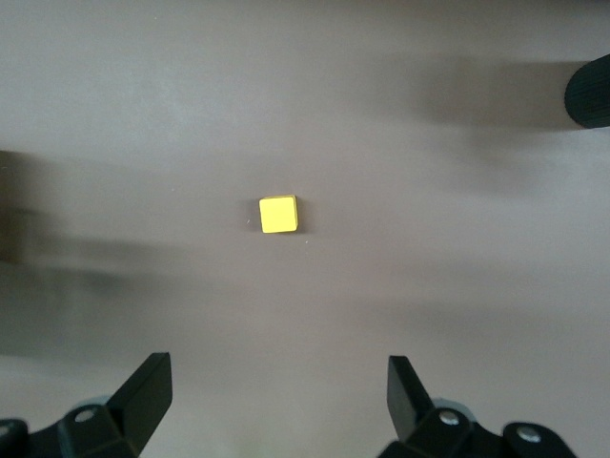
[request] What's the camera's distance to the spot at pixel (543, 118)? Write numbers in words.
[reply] fifty-five centimetres
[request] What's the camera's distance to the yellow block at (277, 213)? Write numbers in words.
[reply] fifty-four centimetres
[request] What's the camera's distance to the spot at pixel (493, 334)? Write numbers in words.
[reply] sixty-one centimetres
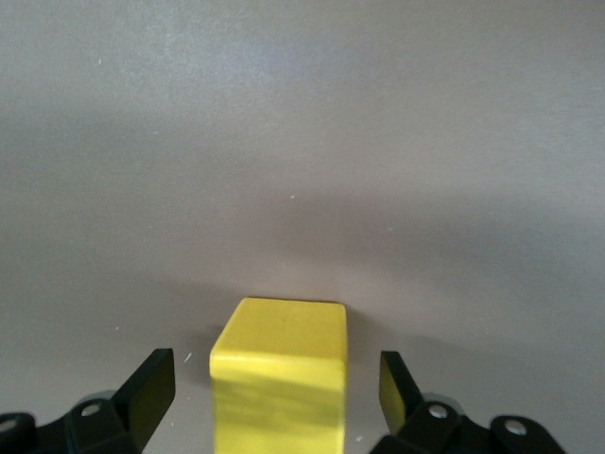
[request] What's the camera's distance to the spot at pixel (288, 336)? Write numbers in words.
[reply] fourteen centimetres
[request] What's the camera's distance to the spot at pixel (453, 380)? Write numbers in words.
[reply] eighteen centimetres
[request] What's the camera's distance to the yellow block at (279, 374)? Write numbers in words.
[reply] thirteen centimetres
